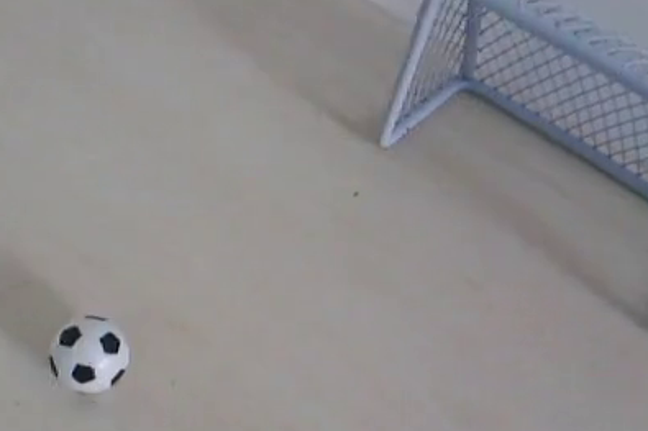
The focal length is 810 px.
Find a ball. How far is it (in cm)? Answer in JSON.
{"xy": [89, 351], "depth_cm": 35.2}
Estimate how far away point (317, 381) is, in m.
0.39
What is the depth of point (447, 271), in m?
0.44
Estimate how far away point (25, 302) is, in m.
0.40
